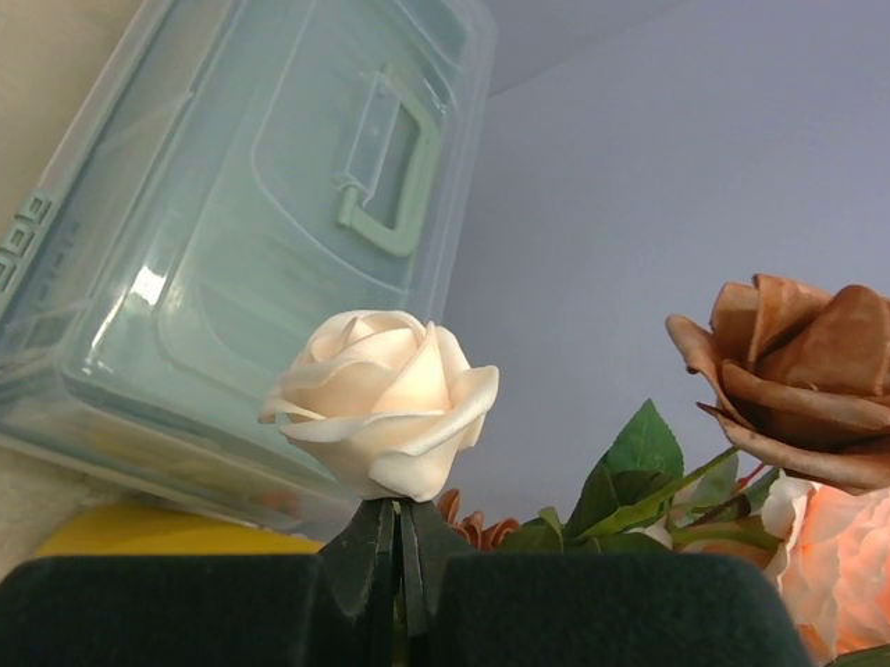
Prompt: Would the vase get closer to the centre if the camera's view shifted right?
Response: no

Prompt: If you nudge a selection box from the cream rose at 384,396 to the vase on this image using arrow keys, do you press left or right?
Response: left

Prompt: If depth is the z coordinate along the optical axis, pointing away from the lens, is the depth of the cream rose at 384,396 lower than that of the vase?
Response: yes

